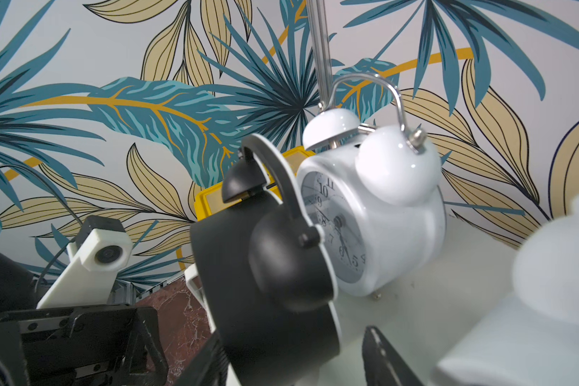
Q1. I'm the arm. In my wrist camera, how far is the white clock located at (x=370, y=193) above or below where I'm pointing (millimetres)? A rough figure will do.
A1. up: 44

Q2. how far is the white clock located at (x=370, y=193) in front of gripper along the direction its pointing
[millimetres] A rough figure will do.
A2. 32

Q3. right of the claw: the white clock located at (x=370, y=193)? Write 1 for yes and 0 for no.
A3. 1

